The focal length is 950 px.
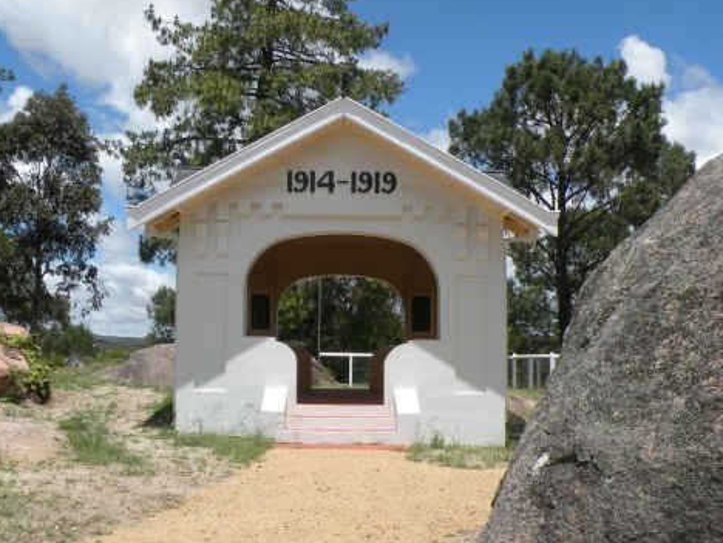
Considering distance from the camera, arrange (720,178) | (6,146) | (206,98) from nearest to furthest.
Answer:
(720,178) < (206,98) < (6,146)

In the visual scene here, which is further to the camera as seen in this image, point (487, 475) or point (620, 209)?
point (620, 209)

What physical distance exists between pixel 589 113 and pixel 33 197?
19.2 m

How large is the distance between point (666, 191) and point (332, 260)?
1462cm

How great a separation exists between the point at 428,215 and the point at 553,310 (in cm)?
2244

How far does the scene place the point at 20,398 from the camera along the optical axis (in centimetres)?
1512

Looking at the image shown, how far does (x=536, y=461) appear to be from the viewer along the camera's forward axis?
12.3 feet

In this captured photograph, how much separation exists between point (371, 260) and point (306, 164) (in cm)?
644

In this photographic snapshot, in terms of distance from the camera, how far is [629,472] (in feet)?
11.1

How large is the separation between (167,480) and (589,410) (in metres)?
7.11

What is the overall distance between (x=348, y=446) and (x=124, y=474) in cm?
395

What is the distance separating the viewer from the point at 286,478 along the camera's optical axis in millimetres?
10290

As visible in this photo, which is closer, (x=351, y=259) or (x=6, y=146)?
(x=351, y=259)

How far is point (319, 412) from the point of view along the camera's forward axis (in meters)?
14.1

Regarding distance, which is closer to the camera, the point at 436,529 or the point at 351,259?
the point at 436,529

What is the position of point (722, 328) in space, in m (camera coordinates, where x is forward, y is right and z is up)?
(3.43, 1.29, -0.20)

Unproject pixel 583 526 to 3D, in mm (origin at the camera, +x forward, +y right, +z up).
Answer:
(3465, 800, -919)

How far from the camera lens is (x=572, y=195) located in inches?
1210

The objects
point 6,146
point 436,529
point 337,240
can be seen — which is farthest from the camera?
point 6,146

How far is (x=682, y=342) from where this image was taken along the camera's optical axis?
11.5 feet

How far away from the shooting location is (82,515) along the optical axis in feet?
26.2

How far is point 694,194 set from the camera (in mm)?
4118

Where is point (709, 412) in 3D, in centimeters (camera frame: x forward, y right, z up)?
(332, 120, -49)
